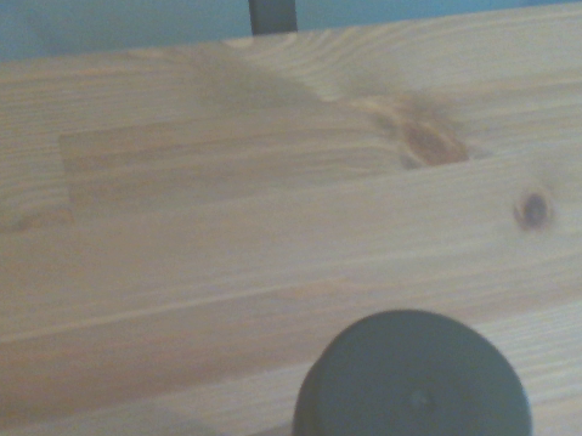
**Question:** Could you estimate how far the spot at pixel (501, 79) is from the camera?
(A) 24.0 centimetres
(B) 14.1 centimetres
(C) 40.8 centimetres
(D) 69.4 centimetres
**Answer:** C

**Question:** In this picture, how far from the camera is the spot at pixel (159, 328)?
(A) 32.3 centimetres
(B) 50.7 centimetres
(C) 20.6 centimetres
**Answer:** A

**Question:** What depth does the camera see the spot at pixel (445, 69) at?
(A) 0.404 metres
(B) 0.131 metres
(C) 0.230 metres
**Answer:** A

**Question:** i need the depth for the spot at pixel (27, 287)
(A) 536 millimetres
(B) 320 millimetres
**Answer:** B

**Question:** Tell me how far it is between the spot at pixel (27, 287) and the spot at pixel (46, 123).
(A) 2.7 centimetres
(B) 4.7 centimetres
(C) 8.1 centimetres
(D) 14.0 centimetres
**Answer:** C

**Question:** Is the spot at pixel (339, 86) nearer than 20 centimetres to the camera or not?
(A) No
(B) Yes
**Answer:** A

